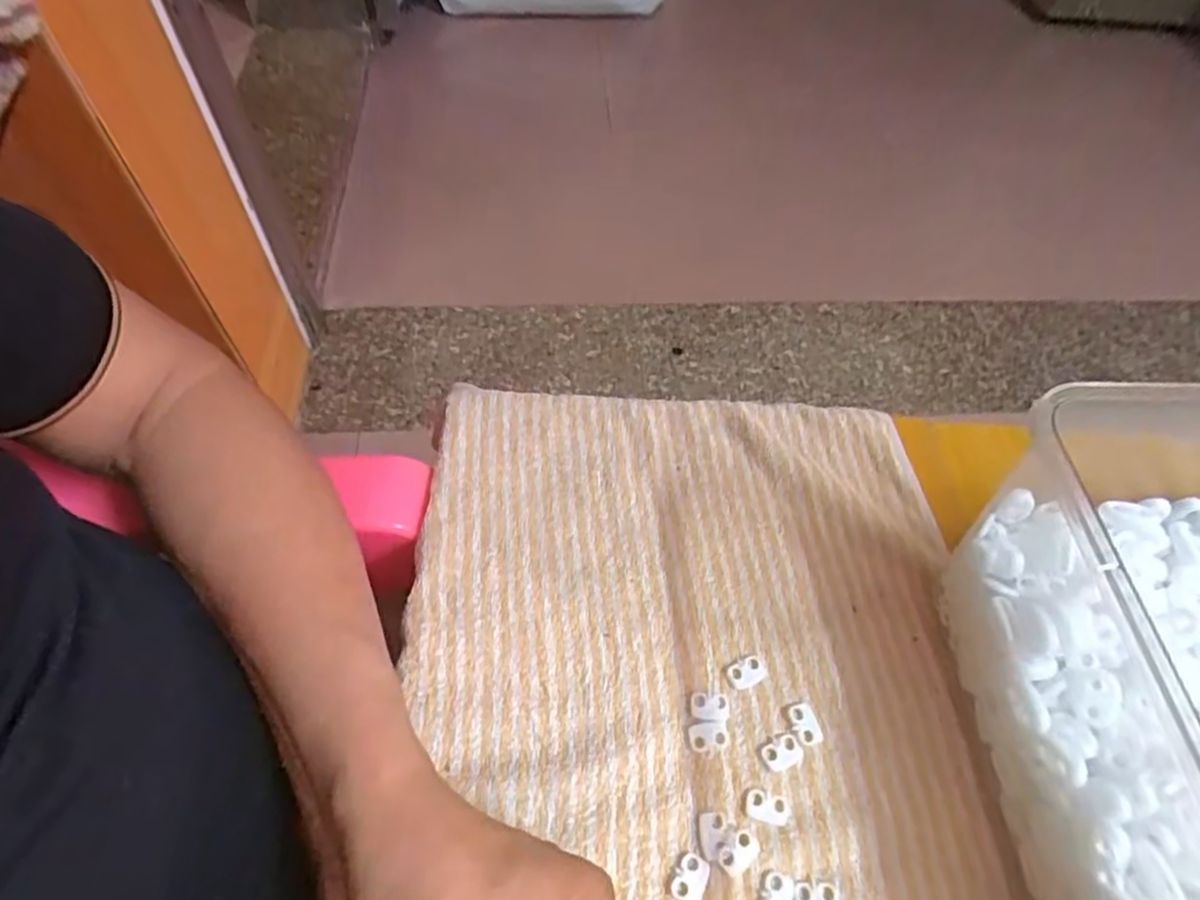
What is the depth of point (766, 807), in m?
0.296
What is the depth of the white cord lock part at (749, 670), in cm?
33.0
